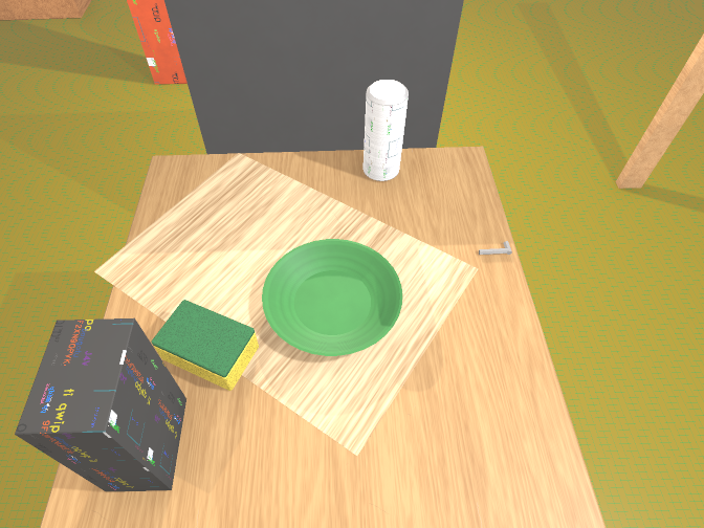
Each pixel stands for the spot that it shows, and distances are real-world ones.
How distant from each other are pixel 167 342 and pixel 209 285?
109 mm

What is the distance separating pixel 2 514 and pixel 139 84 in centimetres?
171.7

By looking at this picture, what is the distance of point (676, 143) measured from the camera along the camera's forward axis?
75.16 inches

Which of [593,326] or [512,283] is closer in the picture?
[512,283]

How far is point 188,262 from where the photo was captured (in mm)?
619

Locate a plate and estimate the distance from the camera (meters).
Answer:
(332,297), 0.585 meters

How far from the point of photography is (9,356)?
4.338ft

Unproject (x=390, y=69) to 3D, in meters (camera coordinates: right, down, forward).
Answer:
(0.075, -0.386, 0.983)

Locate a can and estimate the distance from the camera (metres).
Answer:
(385,129), 0.637 metres

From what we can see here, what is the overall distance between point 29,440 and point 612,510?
1208mm

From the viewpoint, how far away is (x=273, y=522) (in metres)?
0.44

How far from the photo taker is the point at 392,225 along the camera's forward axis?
2.170ft

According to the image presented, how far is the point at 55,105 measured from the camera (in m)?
2.03

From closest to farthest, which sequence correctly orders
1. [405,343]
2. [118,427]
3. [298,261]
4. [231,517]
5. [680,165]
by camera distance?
[118,427], [231,517], [405,343], [298,261], [680,165]

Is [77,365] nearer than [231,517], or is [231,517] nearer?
[77,365]

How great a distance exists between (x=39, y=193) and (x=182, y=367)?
1.55 metres

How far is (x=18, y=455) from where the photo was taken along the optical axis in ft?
3.82

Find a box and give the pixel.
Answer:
(106, 405)

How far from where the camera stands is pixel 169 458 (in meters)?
0.45

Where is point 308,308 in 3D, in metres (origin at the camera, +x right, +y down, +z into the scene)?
(-0.051, 0.052, 0.575)

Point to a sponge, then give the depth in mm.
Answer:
(206, 344), 505 mm
